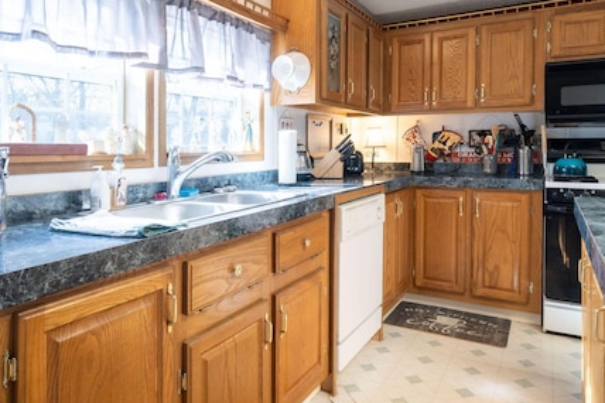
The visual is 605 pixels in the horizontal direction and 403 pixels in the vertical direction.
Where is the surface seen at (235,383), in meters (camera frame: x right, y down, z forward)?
(-0.23, 0.60, 1.50)

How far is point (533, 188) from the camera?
289 centimetres

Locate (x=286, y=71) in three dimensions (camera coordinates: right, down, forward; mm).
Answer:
(-98, -774, 2535)

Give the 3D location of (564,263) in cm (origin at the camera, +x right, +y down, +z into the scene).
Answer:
(160, 37, 280)

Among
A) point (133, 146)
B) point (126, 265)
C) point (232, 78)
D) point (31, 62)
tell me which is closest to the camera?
point (126, 265)

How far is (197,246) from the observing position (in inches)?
48.7

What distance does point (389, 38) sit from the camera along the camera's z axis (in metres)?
3.56

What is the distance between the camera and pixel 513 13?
311 cm

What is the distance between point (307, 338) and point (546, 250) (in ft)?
5.86

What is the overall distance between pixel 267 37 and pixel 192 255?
1750mm

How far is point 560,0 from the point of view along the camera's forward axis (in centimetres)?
298

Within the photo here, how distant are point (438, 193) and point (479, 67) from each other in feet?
3.30

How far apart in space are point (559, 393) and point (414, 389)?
668mm

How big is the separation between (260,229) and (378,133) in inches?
104

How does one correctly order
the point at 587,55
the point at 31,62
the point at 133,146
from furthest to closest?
the point at 587,55, the point at 133,146, the point at 31,62

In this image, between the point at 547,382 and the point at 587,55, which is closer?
the point at 547,382

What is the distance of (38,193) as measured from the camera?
1453 millimetres

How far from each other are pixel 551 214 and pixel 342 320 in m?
1.56

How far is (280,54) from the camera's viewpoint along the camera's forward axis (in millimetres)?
2607

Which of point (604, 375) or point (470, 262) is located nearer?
point (604, 375)

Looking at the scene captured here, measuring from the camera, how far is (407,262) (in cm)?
333

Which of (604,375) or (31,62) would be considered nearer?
(604,375)

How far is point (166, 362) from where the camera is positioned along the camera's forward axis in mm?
1201
